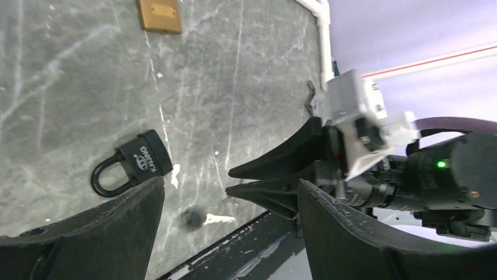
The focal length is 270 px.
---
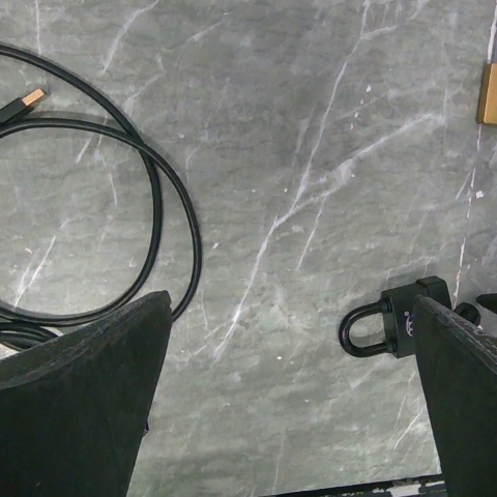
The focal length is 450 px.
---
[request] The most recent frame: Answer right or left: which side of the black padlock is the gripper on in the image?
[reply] Left
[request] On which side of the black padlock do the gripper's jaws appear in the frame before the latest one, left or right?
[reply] Right
